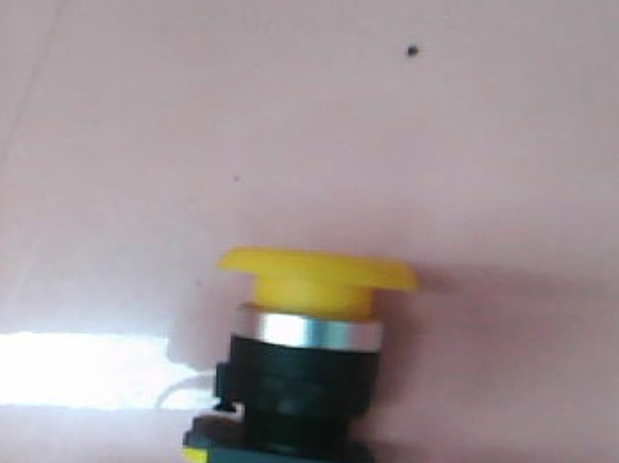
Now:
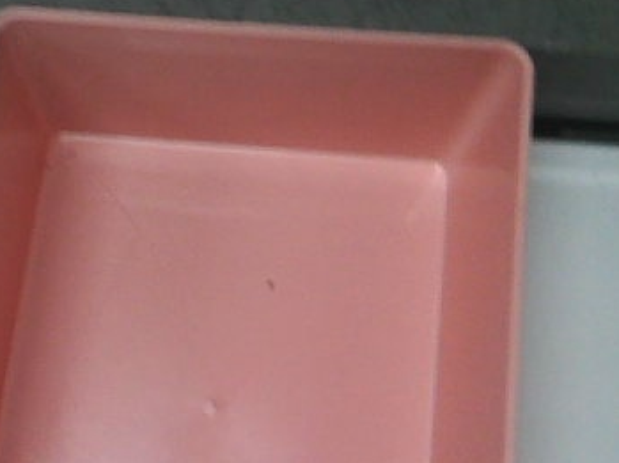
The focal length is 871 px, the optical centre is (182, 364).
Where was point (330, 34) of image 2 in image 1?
out of view
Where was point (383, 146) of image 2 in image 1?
out of view
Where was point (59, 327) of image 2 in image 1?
out of view
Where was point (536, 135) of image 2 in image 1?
out of view
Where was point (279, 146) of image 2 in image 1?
out of view
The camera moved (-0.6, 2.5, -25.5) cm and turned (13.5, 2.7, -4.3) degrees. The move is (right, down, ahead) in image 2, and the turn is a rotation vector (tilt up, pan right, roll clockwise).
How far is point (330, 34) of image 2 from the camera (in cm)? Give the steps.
Same point in image 1: out of view, so can't triangulate
Estimated depth ≈ 37.1 cm
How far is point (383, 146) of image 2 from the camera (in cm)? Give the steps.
Same point in image 1: out of view, so can't triangulate
Estimated depth ≈ 45.8 cm
